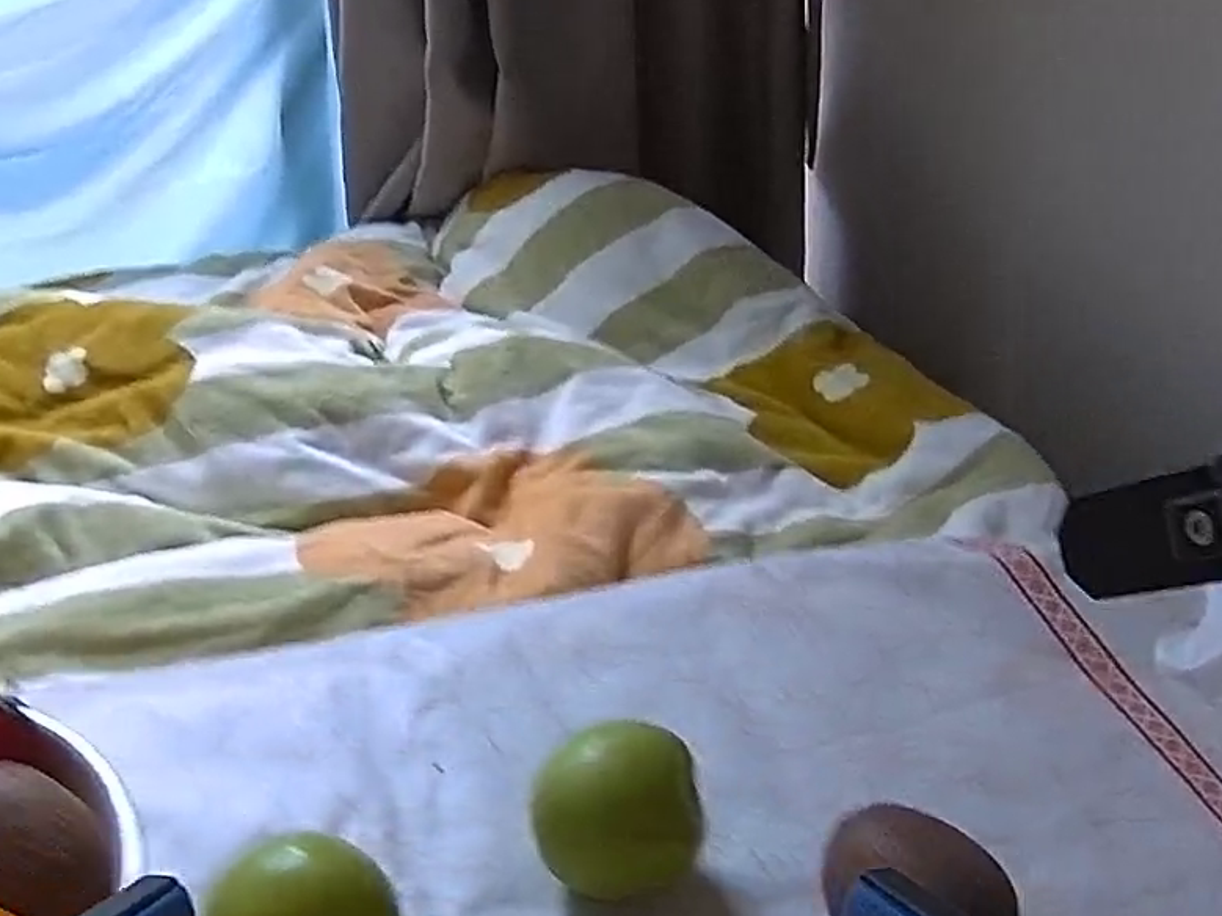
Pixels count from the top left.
<question>To swap the places of the green apple located at x=611, y=808 and the kiwi located at x=880, y=836, which way in the image must the kiwi located at x=880, y=836 move, right or left?</question>
<answer>left</answer>
<question>Facing the lens head-on, would the kiwi located at x=880, y=836 be off to your right or left?</question>
<answer>left</answer>
